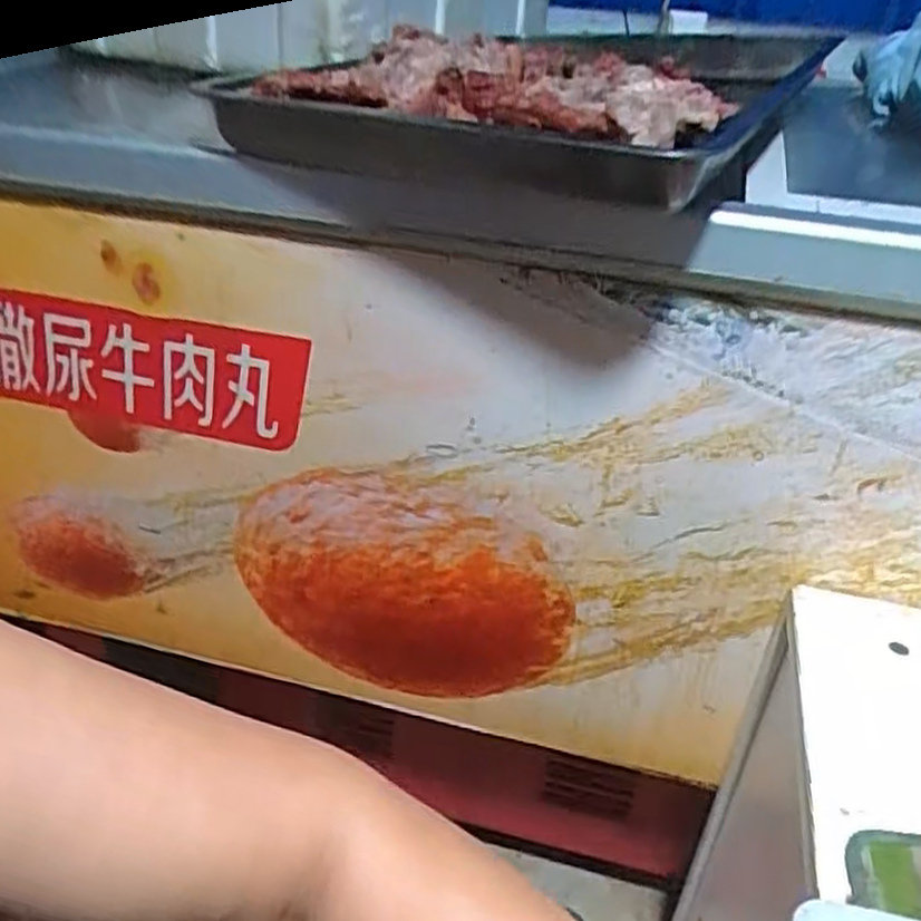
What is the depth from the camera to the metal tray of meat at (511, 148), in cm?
71.0
